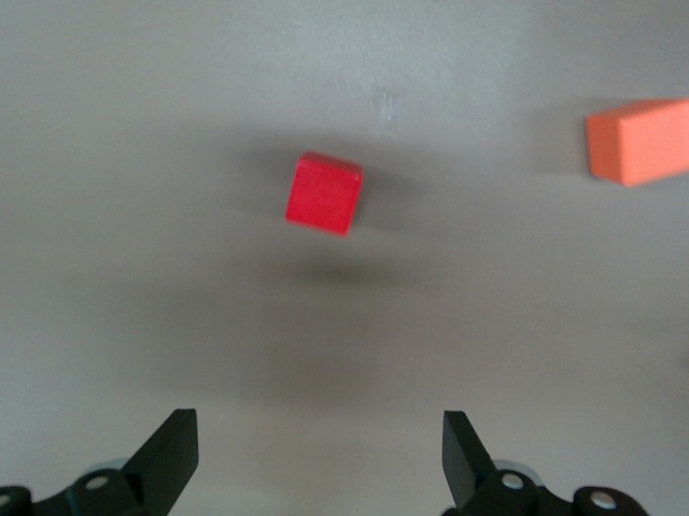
Q1. How far back from the lens is the red block seen at x=323, y=192 (metres)? Answer in a sentence.
A1. The red block seen at x=323, y=192 is at a depth of 0.329 m.

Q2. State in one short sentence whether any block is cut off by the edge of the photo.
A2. Yes, the orange block is cut off by the right edge.

Q3. Would you say the spot at pixel x=531, y=487 lies more than 0.046 m from where the camera is? Yes or no?
A3. Yes.

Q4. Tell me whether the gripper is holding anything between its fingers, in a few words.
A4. No, it's empty.

Q5. Could you work out the distance between the spot at pixel x=632, y=370 and the red block seen at x=323, y=192 (metres)? Answer in a sentence.
A5. The direct distance between the spot at pixel x=632, y=370 and the red block seen at x=323, y=192 works out to 0.379 m.

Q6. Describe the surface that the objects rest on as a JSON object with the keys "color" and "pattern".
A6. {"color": "grey", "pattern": "plain"}

